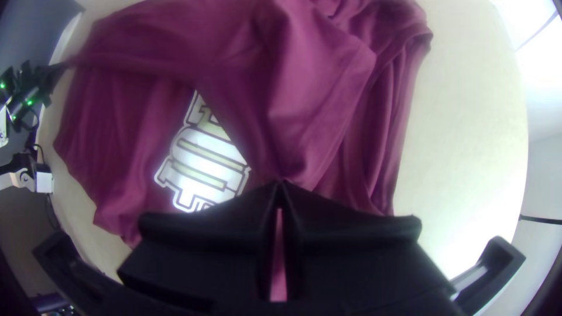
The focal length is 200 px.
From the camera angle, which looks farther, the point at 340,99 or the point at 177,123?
the point at 177,123

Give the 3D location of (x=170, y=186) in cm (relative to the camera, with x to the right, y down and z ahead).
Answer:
(-10.1, 4.8, 16.0)

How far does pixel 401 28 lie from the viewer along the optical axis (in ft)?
0.49

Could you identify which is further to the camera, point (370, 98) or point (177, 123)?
point (177, 123)

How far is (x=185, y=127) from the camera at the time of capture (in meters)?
0.18

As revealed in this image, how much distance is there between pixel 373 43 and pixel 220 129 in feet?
0.55

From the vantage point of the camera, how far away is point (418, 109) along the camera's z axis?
159 mm

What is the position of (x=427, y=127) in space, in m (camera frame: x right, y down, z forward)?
(0.139, -0.006, 0.155)

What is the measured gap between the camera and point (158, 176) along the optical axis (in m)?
0.17

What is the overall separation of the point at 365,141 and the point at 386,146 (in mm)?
19

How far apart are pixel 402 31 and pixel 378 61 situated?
0.141 ft

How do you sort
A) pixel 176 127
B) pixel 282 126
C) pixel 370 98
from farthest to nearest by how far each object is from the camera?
pixel 176 127 > pixel 370 98 > pixel 282 126

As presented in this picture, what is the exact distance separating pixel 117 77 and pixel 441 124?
0.41 meters

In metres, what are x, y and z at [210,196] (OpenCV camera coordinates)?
(-0.064, 0.056, 0.167)

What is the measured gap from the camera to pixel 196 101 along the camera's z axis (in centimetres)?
18.9

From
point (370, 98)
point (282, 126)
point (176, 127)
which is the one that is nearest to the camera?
point (282, 126)

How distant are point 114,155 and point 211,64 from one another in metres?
0.18

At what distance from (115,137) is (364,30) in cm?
32.5

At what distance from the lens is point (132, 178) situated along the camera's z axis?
0.16m

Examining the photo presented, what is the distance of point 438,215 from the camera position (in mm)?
139

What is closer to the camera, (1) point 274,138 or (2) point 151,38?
(1) point 274,138

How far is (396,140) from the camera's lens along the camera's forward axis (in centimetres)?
15.4

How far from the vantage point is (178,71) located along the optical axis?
18.9 centimetres
